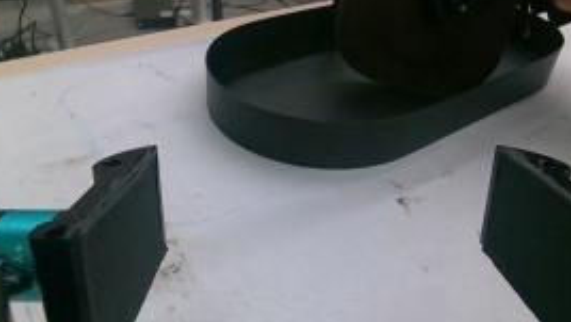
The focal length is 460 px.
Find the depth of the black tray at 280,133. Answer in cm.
Maybe 25.3 cm.

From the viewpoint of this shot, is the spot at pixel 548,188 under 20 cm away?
yep

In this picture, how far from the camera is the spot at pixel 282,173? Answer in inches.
The camera is 10.1 in from the spot at pixel 282,173.

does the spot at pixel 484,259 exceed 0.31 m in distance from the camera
nope

